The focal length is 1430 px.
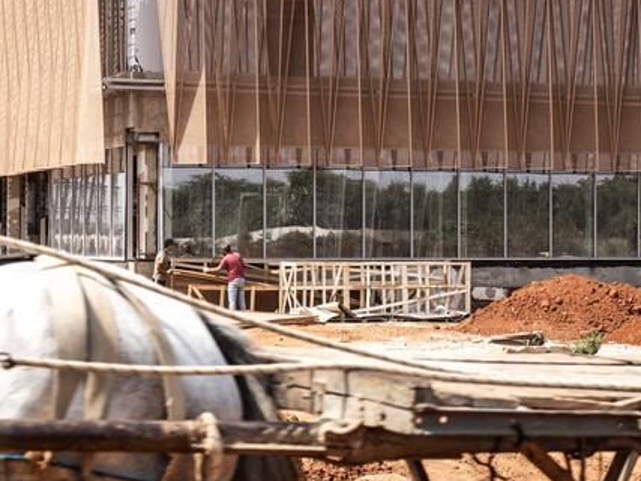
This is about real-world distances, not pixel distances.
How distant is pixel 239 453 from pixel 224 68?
27.1 metres

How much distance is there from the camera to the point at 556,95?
107ft

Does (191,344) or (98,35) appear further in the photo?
(98,35)

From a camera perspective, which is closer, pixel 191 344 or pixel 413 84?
pixel 191 344

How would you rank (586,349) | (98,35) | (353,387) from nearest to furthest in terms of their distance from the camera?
(353,387) → (586,349) → (98,35)

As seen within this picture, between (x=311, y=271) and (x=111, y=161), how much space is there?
598cm

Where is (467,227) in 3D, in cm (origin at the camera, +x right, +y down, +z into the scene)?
(336, -29, 3274)

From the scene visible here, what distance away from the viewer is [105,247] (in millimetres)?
32215

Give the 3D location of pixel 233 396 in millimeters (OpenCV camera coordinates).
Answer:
(-265, 472, 4343)

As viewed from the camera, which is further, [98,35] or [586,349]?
[98,35]

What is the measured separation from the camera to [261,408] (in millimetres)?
4408

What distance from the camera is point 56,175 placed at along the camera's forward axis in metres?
35.3

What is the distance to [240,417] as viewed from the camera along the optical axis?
4.33 m

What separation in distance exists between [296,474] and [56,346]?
0.91 m

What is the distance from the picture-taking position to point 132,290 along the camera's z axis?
440 cm

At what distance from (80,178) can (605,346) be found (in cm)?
1774

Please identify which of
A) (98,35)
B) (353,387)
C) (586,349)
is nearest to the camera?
(353,387)

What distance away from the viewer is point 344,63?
3118cm

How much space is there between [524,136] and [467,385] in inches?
1132

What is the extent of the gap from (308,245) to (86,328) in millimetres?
27295

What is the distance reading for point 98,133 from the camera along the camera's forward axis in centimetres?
3051

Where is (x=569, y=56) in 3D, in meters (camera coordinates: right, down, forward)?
(5.70, -4.21, 32.72)

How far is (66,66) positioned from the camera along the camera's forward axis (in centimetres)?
3236
